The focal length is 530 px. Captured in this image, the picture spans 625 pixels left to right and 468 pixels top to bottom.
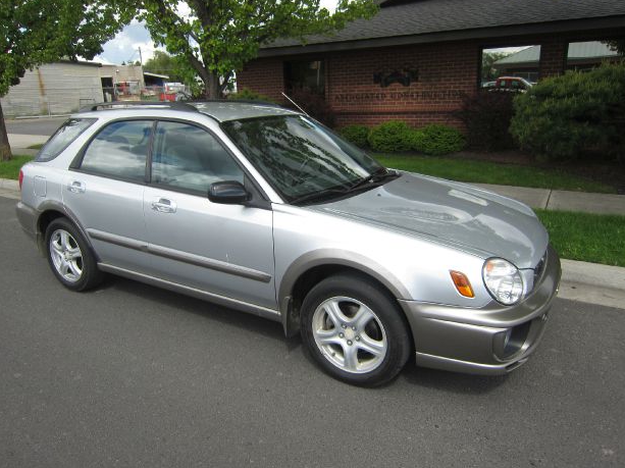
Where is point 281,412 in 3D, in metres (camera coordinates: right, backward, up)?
(-0.17, -2.97, -1.01)

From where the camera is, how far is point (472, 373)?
9.41 ft

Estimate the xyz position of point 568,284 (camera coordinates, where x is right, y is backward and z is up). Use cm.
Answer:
(227, -468, -45)

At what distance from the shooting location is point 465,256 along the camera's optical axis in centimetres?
281

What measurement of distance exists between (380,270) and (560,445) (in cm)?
124

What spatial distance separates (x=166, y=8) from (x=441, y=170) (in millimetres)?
5118

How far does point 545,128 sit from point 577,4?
3979mm

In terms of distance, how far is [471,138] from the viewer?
1120 cm

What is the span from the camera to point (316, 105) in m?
12.9

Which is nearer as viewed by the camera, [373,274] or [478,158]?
[373,274]

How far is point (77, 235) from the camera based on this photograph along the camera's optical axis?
4.47m

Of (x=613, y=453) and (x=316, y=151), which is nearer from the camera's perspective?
(x=613, y=453)

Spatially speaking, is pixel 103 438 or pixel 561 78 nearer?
pixel 103 438

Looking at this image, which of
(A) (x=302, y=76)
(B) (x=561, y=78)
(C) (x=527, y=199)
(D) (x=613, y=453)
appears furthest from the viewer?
(A) (x=302, y=76)

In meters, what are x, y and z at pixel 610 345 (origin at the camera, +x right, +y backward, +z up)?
(2.04, -3.63, -0.76)

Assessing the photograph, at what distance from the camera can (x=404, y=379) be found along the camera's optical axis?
326 cm

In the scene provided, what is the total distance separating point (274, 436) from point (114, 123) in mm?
2919

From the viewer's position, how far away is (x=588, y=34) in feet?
34.4

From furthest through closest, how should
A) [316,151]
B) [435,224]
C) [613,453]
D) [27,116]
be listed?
1. [27,116]
2. [316,151]
3. [435,224]
4. [613,453]

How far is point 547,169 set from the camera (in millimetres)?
9150

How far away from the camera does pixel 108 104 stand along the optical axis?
466 cm

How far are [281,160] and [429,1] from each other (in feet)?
40.3

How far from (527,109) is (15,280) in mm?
7795
